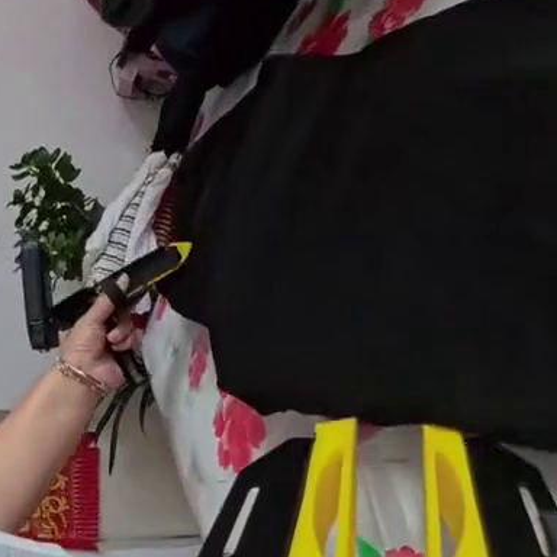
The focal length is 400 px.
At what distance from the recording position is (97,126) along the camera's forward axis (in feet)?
5.29

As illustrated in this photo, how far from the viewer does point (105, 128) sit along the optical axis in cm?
162.4

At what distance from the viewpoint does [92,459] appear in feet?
6.17

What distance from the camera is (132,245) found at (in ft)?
3.17

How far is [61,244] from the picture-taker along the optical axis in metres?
1.18

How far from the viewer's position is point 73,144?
158.9 centimetres

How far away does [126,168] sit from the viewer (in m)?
1.68
